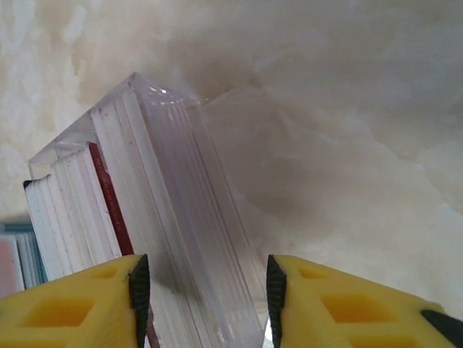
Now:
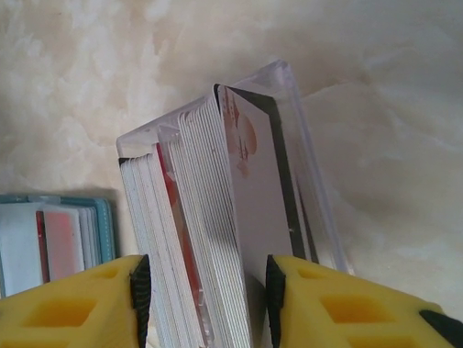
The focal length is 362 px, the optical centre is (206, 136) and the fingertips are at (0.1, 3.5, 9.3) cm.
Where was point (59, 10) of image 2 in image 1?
out of view
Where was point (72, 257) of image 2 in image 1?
[14, 284]
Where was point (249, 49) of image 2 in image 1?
[155, 61]
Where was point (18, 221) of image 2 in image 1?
out of view
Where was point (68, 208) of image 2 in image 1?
[8, 236]
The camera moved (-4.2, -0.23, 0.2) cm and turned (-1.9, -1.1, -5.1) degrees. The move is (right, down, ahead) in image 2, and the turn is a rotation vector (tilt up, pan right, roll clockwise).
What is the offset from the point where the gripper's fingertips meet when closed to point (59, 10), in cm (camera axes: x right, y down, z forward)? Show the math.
In image 1: out of view, so can't triangulate
Estimated depth ≈ 27.2 cm
Right of the camera ≈ -11.2 cm
Down from the camera ≈ -9.5 cm
From the fingertips = (right, down, depth) - fingertips = (-11.2, -9.5, 27.2) - (0.1, 3.5, 9.3) = (-11.3, -13.0, 17.9) cm
If I closed now, would that point be between the fingertips? no
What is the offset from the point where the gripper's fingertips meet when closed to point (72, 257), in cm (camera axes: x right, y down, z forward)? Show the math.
In image 1: (14, 284)
Lens distortion: small
With the camera's turn undone = (14, 284) rotated by (1.9, 1.1, 5.1) degrees = (14, 252)
Shift in x = 14 - 72 = -58 px
Pixels from centre = 14 - 206 = -192 px
Depth = (focal length * move right - pixels from centre * move ahead) / shift = (362 * (-4.2) - (-192) * 0.2) / (-58) = (-1520.4 - (-38.4)) / (-58) = -1482 / (-58) = 25.6 cm
Right of the camera = (x - centre x) * depth / focal length = (72 - 206) * 25.6 / 362 = -9.5 cm
Down from the camera = (y - centre y) * depth / focal length = (257 - 136) * 25.6 / 362 = 8.6 cm
From the fingertips = (right, down, depth) - fingertips = (-9.5, 8.6, 25.6) - (0.1, 3.5, 9.3) = (-9.6, 5.1, 16.3) cm
If I closed now, would that point be between the fingertips? no
